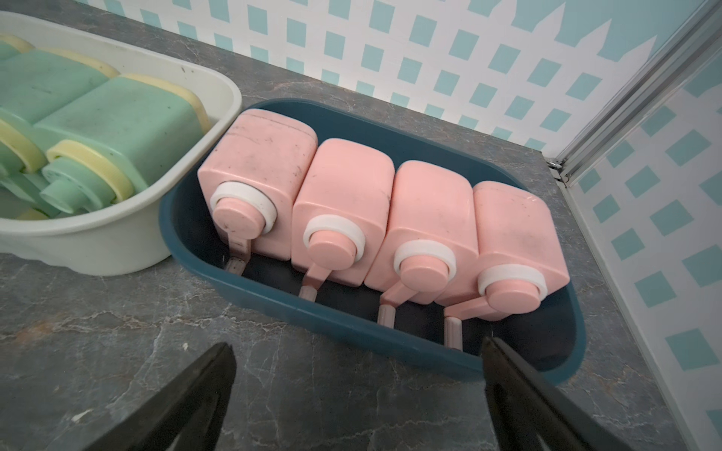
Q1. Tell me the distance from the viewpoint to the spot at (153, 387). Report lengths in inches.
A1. About 5.5 in

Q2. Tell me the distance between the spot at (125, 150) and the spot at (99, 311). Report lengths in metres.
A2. About 0.098 m

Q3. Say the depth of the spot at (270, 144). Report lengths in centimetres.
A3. About 15.9 cm

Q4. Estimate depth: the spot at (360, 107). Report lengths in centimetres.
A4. About 37.9 cm

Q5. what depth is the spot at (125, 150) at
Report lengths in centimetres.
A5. About 12.9 cm

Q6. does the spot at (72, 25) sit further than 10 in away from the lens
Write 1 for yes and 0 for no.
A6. 1

